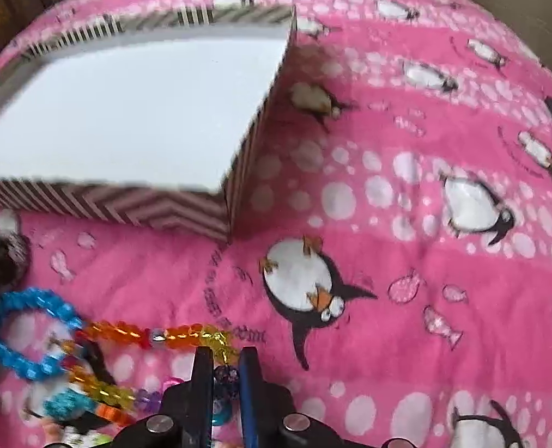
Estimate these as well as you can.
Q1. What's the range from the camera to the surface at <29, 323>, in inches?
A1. 5.3 inches.

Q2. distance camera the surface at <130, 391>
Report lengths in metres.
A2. That's 0.115 metres.

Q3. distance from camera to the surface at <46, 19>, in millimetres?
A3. About 408 millimetres from the camera.

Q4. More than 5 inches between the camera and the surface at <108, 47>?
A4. Yes.

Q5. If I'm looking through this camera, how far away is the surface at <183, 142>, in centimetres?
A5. Its depth is about 20.0 centimetres.

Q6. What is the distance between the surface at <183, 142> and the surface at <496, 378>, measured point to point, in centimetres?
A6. Straight line: 21.5 centimetres.

